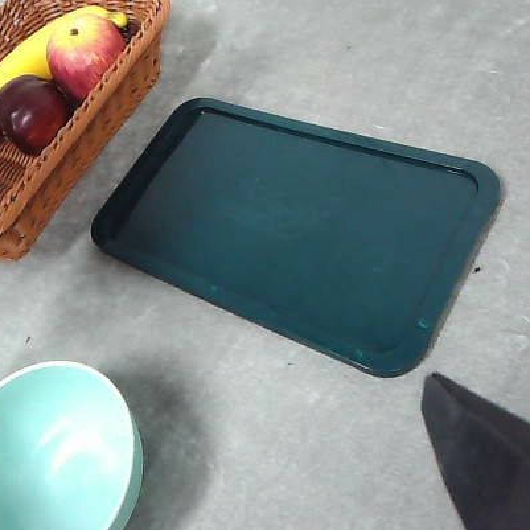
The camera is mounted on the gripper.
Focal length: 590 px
- What is the direct line distance between the red apple at (85, 46) and the wicker basket at (0, 216) (millimeters)?
- 162 millimeters
- Before the grasp: does the red apple at (85, 46) fit within a 34 millimeters grip aperture? (Y/N)
- N
